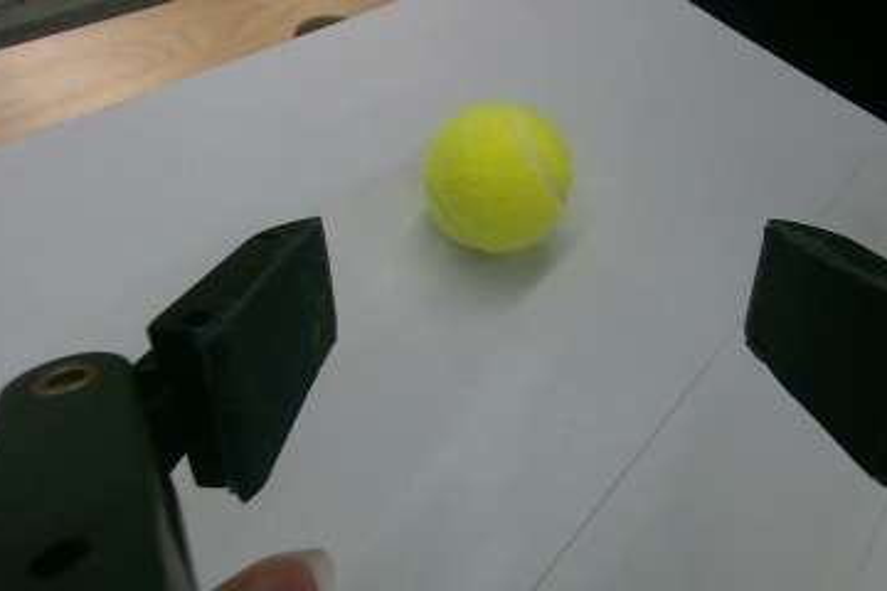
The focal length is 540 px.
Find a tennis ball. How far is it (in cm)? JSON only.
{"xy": [498, 166], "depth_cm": 21.5}
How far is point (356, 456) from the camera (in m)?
0.198
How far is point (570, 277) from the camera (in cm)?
26.1
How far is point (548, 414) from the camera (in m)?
0.221
